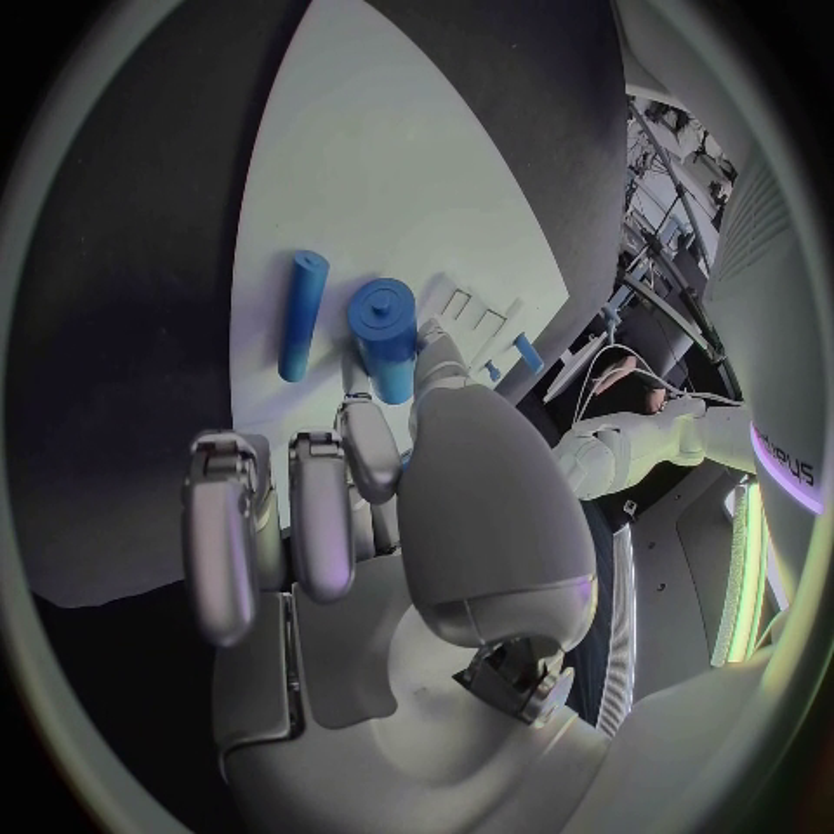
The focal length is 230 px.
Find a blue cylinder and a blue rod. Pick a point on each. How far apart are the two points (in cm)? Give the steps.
Blue cylinder: pixel (386, 336), depth ≈ 10.0 cm
Blue rod: pixel (301, 313), depth ≈ 8.3 cm
Gap in the image plane ≈ 3.3 cm
Depth gap = 10.0 - 8.3 = 1.7 cm
Straight-line distance = √(gap in the image plane² + depth gap²) = √(3.3² + 1.7²) = 3.7 cm
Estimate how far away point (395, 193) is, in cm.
8.3
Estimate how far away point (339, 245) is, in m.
0.09
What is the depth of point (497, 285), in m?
0.17
